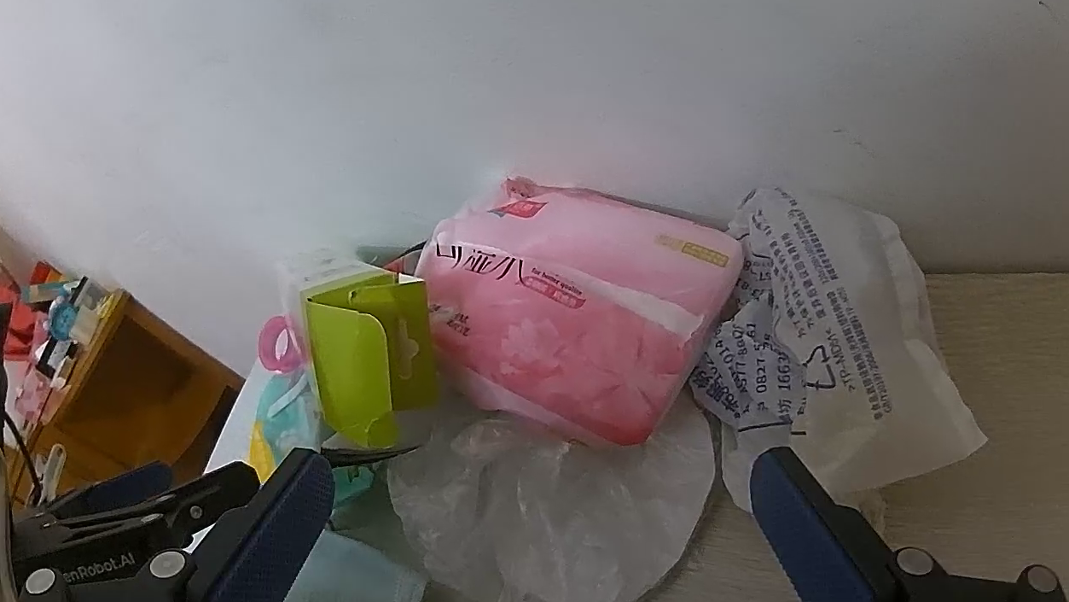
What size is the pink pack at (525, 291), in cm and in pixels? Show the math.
Real size: about 12.6 cm
Edges: (421, 255), (700, 354)
Size in pixels = sqrt((700 - 421)^2 + (354 - 255)^2) = 296 px
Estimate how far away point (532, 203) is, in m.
0.237
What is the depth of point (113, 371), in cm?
107.8
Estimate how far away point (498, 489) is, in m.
0.257
